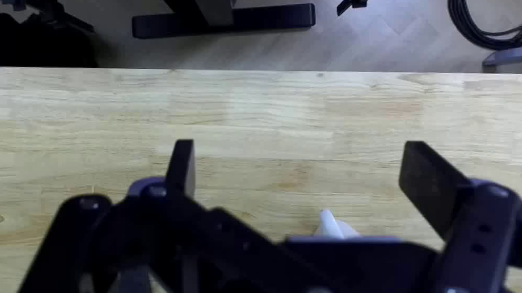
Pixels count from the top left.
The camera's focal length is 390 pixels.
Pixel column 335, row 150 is 0.0 in above the table.
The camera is 23.9 in above the table.
